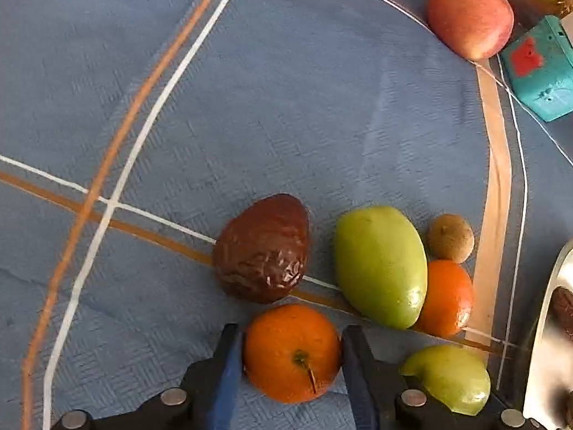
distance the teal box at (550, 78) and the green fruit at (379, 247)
10.6 inches
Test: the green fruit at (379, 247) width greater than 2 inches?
no
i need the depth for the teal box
8.3 inches
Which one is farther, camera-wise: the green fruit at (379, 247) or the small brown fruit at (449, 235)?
the small brown fruit
